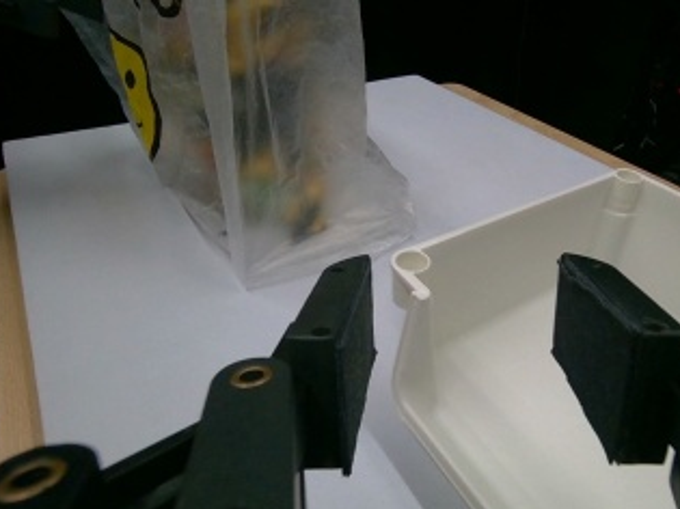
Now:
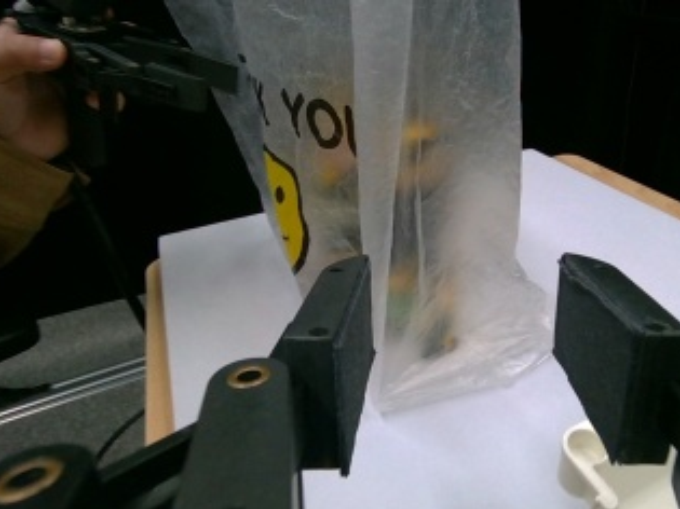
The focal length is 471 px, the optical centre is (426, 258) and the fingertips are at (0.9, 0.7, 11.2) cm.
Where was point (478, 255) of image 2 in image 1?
[332, 132]
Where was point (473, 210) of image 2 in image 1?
[321, 84]
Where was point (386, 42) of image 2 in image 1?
out of view
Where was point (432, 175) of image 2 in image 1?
[274, 43]
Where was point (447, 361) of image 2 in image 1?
[314, 241]
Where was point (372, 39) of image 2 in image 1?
out of view
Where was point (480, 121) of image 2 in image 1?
out of view
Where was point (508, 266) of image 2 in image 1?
[360, 142]
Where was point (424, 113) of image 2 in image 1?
out of view
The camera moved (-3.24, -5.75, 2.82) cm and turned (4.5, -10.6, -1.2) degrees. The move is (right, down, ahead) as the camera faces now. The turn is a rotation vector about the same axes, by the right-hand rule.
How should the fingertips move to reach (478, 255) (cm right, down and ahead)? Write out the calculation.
In image 1: (332, 132)
Lens distortion: small
With the camera's turn undone = (332, 132) rotated by (-4.5, 10.6, 1.2) degrees = (423, 172)
Parallax in y = 172 - 255 = -83 px
Pixels from centre = 172 - 258 = -86 px
Depth = (focal length * move down - pixels from centre * move ahead) / parallax = (471 * (-5.75) - (-86) * 2.82) / (-83) = (-2708.25 - (-242.52)) / (-83) = -2465.73 / (-83) = 29.7 cm
Right of the camera = (x - centre x) * depth / focal length = (478 - 426) * 29.7 / 471 = 3.3 cm
Down from the camera = (y - centre y) * depth / focal length = (255 - 258) * 29.7 / 471 = -0.2 cm
Offset = (right, down, depth) - fingertips = (3.3, -0.2, 29.7) - (0.9, 0.7, 11.2) = (2.4, -0.9, 18.5) cm
Between the fingers? no
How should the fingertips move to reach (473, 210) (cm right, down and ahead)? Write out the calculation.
In image 1: (321, 84)
Lens distortion: small
With the camera's turn undone = (321, 84) rotated by (-4.5, 10.6, 1.2) degrees = (414, 127)
Parallax in y = 127 - 210 = -83 px
Pixels from centre = 127 - 258 = -131 px
Depth = (focal length * move down - pixels from centre * move ahead) / parallax = (471 * (-5.75) - (-131) * 2.82) / (-83) = (-2708.25 - (-369.42)) / (-83) = -2338.83 / (-83) = 28.2 cm
Right of the camera = (x - centre x) * depth / focal length = (473 - 426) * 28.2 / 471 = 2.8 cm
Down from the camera = (y - centre y) * depth / focal length = (210 - 258) * 28.2 / 471 = -2.9 cm
Offset = (right, down, depth) - fingertips = (2.8, -2.9, 28.2) - (0.9, 0.7, 11.2) = (1.9, -3.6, 17.0) cm
Between the fingers? no
